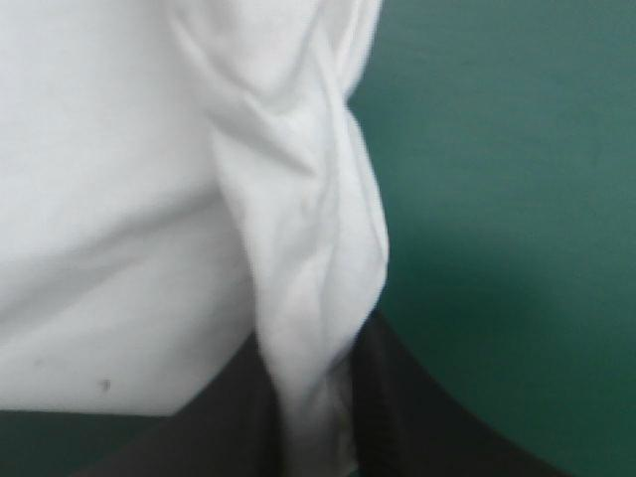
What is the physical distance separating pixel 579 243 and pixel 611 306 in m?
0.017

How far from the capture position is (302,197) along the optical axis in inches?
4.14

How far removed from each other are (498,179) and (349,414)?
62 mm

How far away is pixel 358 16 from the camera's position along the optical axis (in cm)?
9.8

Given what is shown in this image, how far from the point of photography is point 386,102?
10.1 centimetres

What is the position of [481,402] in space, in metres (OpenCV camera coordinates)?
(0.038, 0.044, 0.115)

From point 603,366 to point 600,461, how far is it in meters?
0.026

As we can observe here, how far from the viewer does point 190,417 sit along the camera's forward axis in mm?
73

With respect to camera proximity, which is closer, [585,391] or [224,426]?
[224,426]

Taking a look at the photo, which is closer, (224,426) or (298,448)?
(224,426)

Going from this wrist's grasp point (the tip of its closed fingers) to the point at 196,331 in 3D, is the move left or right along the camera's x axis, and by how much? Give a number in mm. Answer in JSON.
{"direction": "left", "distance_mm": 29}

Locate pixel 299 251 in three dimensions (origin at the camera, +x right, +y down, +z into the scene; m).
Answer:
(-0.004, 0.008, 0.105)

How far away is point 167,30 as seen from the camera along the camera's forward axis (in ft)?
0.337

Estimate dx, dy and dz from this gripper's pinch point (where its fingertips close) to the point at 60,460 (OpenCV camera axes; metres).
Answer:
(-0.065, 0.029, 0.001)

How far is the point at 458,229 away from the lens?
0.106 meters

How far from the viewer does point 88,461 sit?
4.86 inches

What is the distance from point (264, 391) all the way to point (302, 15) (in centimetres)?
7.2

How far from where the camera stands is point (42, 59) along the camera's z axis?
10.3cm

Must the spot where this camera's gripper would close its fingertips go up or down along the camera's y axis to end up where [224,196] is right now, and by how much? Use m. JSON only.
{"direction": "up", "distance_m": 0.036}

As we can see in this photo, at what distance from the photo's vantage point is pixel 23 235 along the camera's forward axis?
4.25 inches

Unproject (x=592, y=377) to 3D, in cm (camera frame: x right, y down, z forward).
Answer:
(6.3, 3.7, 11.3)

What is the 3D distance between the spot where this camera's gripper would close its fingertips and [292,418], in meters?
0.023

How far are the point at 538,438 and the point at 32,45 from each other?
0.466ft

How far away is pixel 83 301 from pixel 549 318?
106 mm
